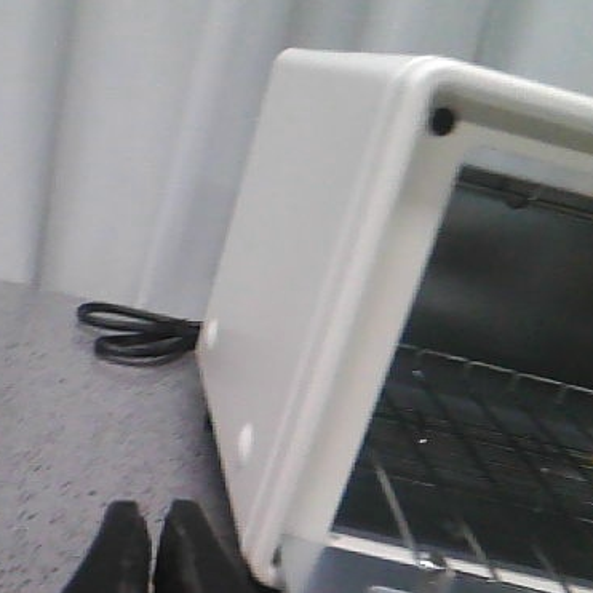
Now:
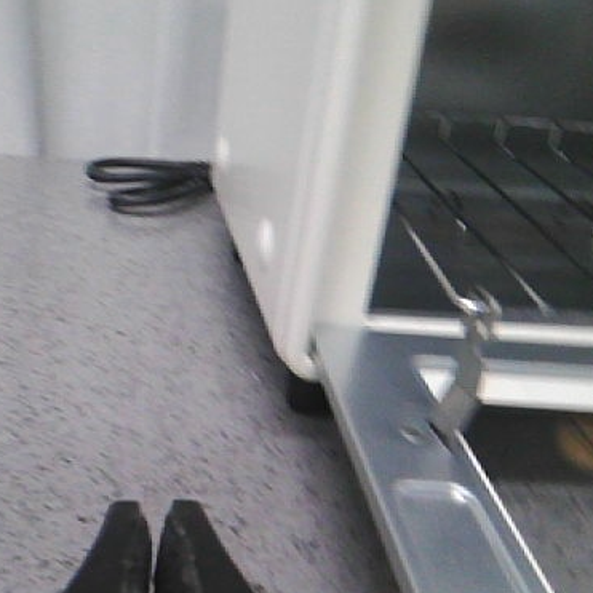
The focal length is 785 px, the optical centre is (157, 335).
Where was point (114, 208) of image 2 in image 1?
[99, 354]
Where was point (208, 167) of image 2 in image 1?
[196, 332]
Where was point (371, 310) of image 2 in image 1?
[336, 529]
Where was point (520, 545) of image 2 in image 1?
out of view
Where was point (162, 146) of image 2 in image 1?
[152, 296]
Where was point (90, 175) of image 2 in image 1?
[81, 316]
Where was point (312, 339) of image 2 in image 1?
[277, 549]
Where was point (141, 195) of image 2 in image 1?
[127, 344]
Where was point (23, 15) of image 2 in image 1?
[42, 159]
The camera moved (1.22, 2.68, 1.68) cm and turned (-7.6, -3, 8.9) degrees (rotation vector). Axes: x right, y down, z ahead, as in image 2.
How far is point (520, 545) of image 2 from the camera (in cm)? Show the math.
Match in image 1: out of view, so can't triangulate
Depth: about 17.4 cm
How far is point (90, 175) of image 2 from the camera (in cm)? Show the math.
Match in image 1: (81, 316)
Lens distortion: small
Without the rotation = (81, 316) rotated by (7.6, 3, -8.9) degrees = (111, 220)
Shift in y = 220 - 175 = 45 px
Pixels from centre = 220 - 335 = -115 px
Depth = (focal length * move down - pixels from centre * move ahead) / shift = (785 * 2.68 - (-115) * 1.68) / 45 = (2103.8 - (-193.2)) / 45 = 2297 / 45 = 51.0 cm
